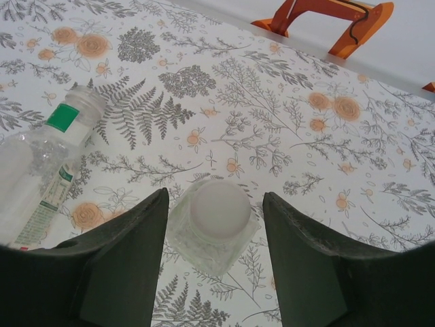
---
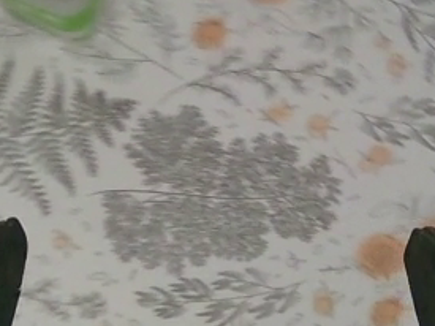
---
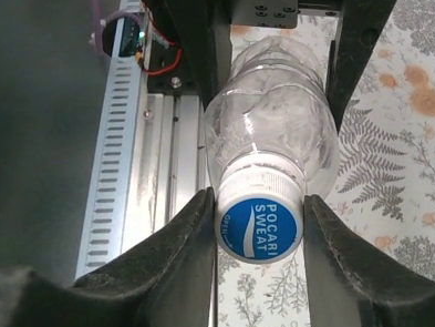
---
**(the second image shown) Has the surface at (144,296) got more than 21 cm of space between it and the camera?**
Yes.

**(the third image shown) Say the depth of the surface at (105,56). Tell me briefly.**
Maybe 56.1 cm.

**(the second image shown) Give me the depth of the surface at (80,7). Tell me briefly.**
I'd say 29.4 cm.

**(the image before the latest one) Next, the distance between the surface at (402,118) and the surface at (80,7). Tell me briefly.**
23.4 cm

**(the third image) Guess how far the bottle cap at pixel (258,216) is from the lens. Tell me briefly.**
The camera is 13.8 cm from the bottle cap at pixel (258,216).

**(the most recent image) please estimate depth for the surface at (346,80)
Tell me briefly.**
Maybe 19.8 cm.

